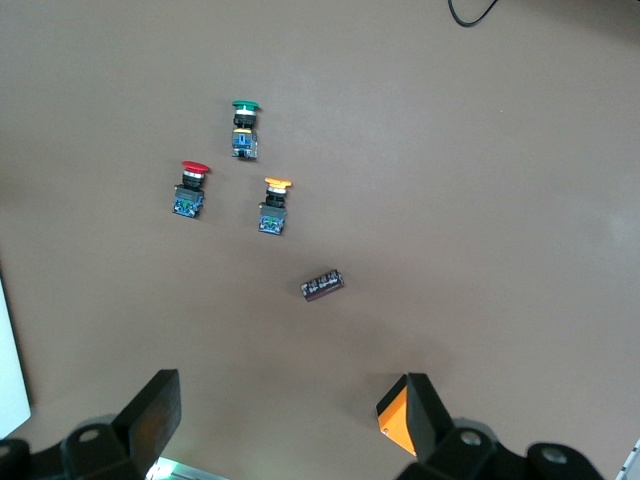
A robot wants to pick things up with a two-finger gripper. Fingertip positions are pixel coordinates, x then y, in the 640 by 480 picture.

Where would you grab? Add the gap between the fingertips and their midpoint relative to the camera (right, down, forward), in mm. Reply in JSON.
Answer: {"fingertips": [[256, 202], [293, 208]], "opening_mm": 56, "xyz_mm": [-71, -54, 580]}

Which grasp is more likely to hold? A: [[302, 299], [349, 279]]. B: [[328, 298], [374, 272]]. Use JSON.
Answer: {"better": "A", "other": "slips"}

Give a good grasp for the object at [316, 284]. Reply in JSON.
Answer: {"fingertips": [[316, 270], [329, 297]]}

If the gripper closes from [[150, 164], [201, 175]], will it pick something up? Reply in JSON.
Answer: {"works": false, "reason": "finger_hits_object"}

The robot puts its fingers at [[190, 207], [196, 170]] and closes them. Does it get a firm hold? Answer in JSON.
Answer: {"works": false, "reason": "too_narrow"}

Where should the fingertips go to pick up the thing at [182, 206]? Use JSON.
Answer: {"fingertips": [[168, 180], [218, 197]]}

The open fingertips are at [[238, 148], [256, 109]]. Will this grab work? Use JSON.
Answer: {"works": false, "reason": "too_narrow"}

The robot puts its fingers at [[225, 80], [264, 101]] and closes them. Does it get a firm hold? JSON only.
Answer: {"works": false, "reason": "slips"}

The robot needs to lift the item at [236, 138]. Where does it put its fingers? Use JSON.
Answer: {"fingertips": [[229, 129], [263, 132]]}

